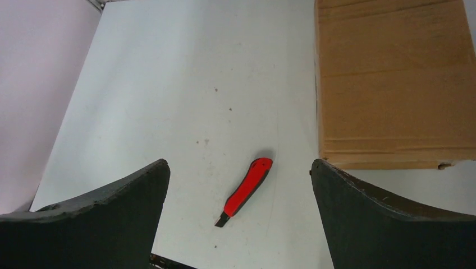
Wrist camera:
Prompt: is the gripper right of the box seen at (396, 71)
Yes or no?
Response: no

Prompt: how far forward along the approach axis is the box relative to the finger tips
Roughly is fine. Spell it out.
Response: eight inches

Prompt: Can you confirm the red-and-black utility knife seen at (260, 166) lies to the right of the end effector? Yes or no?
Response: yes

Prompt: Measured only along the gripper's pointing direction, how far away from the fingertips is the red-and-black utility knife? Roughly is fine. Spell it out.
Response: seven inches

